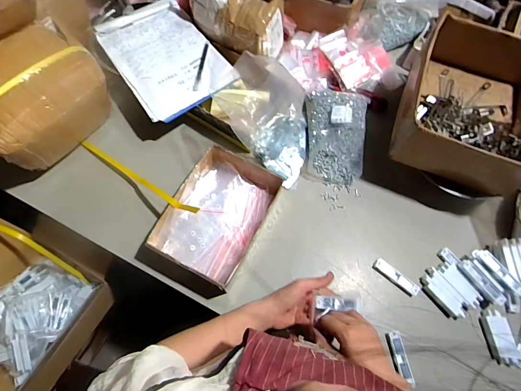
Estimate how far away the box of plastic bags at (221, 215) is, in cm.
66.5
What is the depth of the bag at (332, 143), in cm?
74.2
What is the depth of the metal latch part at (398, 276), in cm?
67.2
